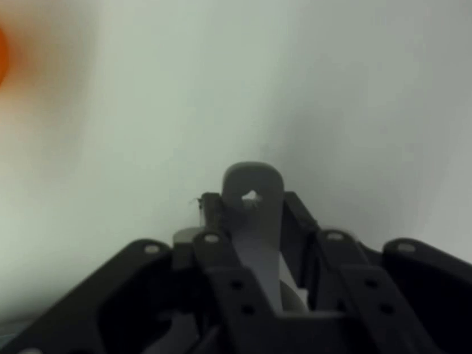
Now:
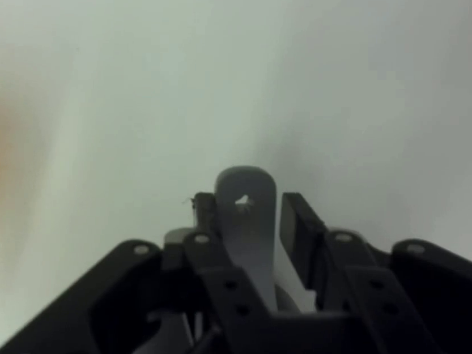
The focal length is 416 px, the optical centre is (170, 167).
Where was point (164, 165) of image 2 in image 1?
[213, 32]
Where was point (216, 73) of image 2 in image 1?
out of view
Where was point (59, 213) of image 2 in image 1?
[113, 93]
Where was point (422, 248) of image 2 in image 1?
on the gripper
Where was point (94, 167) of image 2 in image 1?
[144, 41]
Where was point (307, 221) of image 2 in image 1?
on the gripper
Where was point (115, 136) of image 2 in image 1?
[162, 5]
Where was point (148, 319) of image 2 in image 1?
on the gripper
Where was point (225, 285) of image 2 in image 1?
on the gripper
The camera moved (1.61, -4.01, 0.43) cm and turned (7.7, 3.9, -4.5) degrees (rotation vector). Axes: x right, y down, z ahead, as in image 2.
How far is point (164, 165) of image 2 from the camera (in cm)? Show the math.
In image 1: (213, 32)
Lens distortion: small
Without the rotation = (213, 32) rotated by (-7.7, -3.9, 4.5) degrees = (191, 95)
Shift in y = 95 - 165 = -70 px
Pixels from centre = 95 - 167 = -72 px
Depth = (focal length * move down - pixels from centre * move ahead) / shift = (416 * (-4.01) - (-72) * 0.43) / (-70) = (-1668.16 - (-30.96)) / (-70) = -1637.2 / (-70) = 23.4 cm
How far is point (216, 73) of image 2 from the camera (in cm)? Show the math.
In image 1: out of view, so can't triangulate
Estimated depth ~ 22.3 cm
